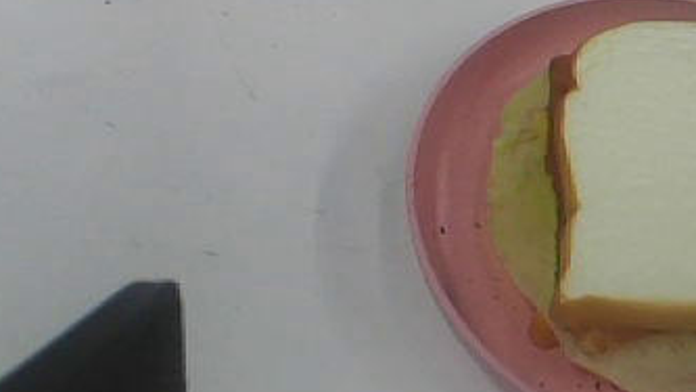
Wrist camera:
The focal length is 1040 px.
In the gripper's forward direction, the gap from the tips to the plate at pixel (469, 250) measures twenty-six centimetres.
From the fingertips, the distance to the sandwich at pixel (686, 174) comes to twenty-seven centimetres.
